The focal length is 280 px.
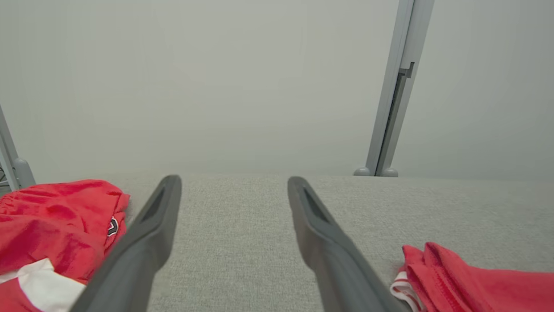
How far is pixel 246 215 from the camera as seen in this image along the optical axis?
1.101 feet

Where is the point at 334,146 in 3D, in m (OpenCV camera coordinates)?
(0.144, -0.022, 0.738)

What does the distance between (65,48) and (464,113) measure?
0.96m

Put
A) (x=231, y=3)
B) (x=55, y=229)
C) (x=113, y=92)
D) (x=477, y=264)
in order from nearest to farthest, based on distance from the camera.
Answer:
(x=55, y=229)
(x=477, y=264)
(x=231, y=3)
(x=113, y=92)

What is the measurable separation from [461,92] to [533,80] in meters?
0.15

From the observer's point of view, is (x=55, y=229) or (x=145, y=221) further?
(x=55, y=229)

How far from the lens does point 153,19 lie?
596mm

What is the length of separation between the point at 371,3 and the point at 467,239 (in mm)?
498

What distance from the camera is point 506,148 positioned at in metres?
0.75

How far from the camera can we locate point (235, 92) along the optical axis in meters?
0.67

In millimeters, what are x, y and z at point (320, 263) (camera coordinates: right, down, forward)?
(11, 28, 75)

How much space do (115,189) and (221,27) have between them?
440mm

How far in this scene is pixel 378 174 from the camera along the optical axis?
78.9 centimetres

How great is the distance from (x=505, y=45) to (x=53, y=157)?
3.807 ft

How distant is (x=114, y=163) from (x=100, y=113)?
0.15m

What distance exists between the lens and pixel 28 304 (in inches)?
6.81

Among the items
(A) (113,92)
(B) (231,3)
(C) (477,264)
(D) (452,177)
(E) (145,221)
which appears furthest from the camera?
(D) (452,177)

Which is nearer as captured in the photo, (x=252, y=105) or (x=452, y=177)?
(x=252, y=105)

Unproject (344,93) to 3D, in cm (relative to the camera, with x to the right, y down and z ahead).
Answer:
(15.6, -14.6, 68.3)

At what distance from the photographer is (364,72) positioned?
0.67 m

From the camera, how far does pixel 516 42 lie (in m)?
0.65

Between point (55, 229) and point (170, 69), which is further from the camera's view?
point (170, 69)

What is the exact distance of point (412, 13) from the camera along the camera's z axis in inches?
24.67
